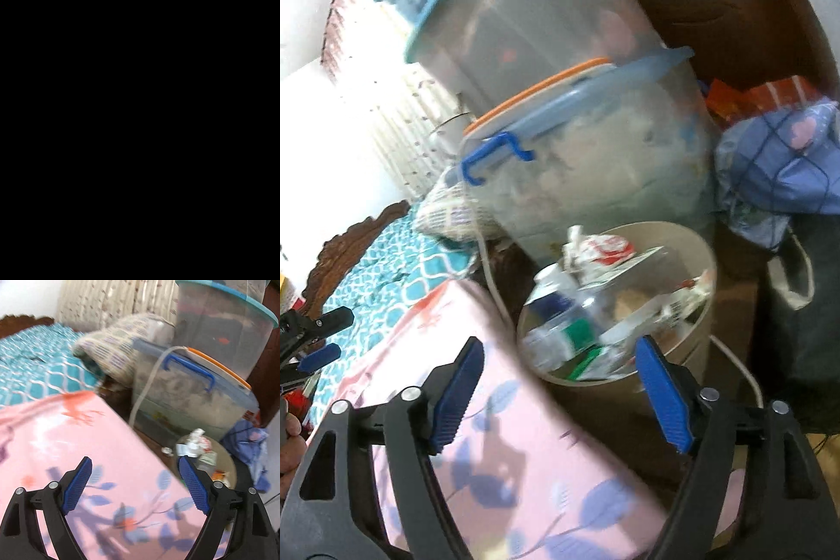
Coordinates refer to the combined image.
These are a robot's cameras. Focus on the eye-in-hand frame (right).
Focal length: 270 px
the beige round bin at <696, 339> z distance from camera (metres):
0.196
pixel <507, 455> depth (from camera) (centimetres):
16.6
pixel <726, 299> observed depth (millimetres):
396
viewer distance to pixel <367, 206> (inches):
75.2
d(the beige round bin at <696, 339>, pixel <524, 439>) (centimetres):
15.6
